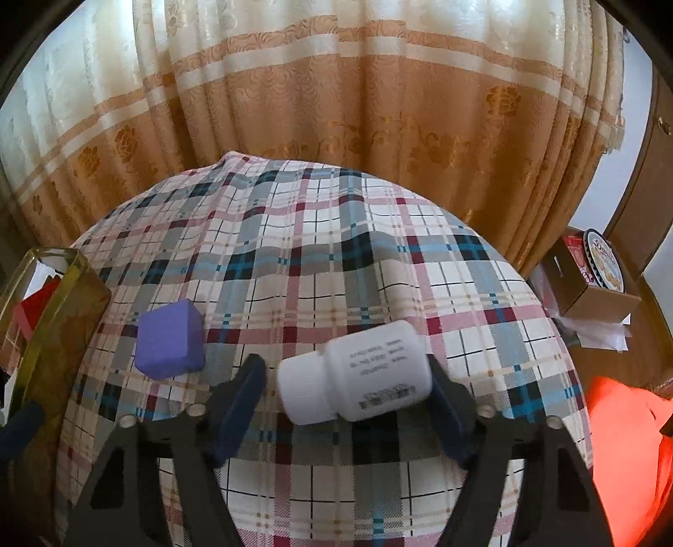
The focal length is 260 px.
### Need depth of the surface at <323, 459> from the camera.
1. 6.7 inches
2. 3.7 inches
2

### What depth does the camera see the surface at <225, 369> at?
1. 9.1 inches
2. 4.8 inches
2

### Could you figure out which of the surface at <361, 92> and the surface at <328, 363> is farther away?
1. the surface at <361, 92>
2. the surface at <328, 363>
1

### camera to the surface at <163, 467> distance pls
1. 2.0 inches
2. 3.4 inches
2

